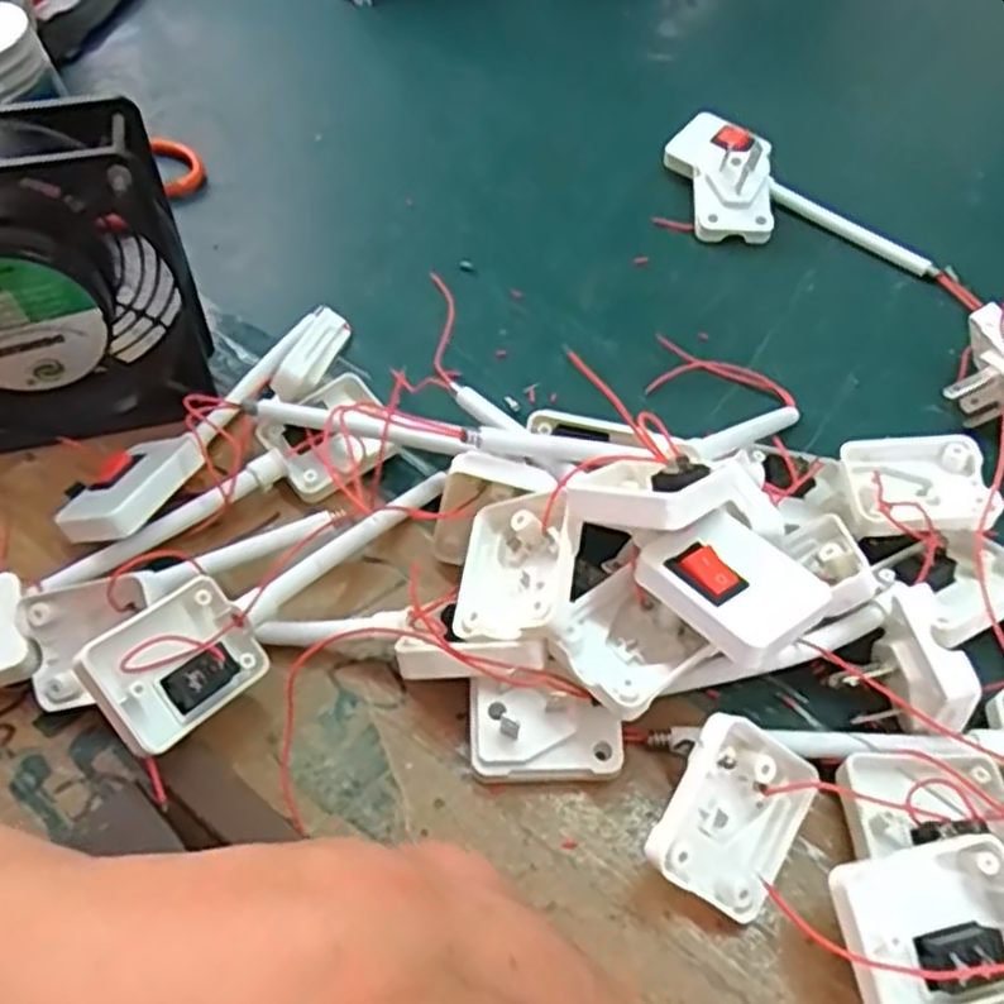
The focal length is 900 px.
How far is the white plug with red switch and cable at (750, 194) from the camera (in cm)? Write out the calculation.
Endpoints: (701, 111), (928, 277)
Real size ≈ 14.2 cm
Size in pixels = sqrt((928 - 701)^2 + (277 - 111)^2) = 281 px
Distance = focal length * real size / size in pixels = 900 * 14.2 / 281 = 45.5 cm
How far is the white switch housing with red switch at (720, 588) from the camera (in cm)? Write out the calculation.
Endpoints: (660, 535), (791, 643)
Real size ≈ 4.9 cm
Size in pixels = sqrt((791 - 660)^2 + (643 - 535)^2) = 170 px
Distance = focal length * real size / size in pixels = 900 * 4.9 / 170 = 25.9 cm
